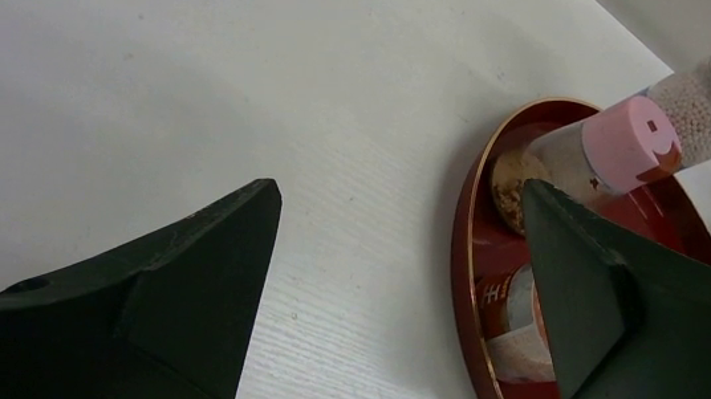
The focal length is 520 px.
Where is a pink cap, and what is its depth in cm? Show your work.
Location: (632, 145)
Edges: (612, 106), (650, 182)
Span in pixels = sqrt((650 - 612)^2 + (182 - 106)^2) = 85 px
Physical span: about 4.6 cm
Distance from the camera = focal length * physical span / span in pixels = 520 * 4.6 / 85 = 28.1 cm
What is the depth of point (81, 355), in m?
0.065
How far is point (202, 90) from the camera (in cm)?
26.0
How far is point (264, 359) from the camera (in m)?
0.226
